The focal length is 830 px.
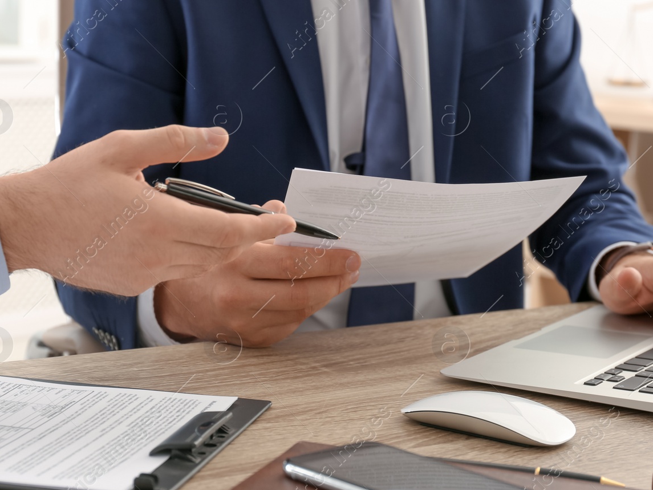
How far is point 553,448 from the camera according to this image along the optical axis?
648 millimetres

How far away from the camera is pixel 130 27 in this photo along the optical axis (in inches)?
44.9

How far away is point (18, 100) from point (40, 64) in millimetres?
185

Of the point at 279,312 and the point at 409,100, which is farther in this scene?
the point at 409,100

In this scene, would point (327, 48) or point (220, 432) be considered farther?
point (327, 48)

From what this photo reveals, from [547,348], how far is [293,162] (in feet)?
1.54

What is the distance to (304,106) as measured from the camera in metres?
1.14

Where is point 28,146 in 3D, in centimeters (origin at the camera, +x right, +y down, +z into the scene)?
(-114, -38, 320)

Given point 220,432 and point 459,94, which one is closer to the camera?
point 220,432

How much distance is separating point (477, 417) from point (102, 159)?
358 millimetres

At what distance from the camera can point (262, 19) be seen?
1167 mm

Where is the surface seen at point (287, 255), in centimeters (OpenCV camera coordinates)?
(-4, 1, 84)

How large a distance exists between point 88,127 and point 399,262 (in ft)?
1.52

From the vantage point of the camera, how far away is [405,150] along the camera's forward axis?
1178 millimetres

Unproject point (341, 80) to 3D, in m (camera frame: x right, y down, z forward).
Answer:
(0.02, -0.24, 1.21)

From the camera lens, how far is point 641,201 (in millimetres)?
3024

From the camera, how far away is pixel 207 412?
0.66 metres

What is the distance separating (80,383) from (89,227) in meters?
0.17

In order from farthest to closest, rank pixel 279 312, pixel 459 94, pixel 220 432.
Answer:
1. pixel 459 94
2. pixel 279 312
3. pixel 220 432

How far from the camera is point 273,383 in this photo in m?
0.79

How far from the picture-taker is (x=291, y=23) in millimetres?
1151

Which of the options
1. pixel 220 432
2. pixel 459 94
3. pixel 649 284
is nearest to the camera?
pixel 220 432

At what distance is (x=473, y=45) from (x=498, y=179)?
0.68ft
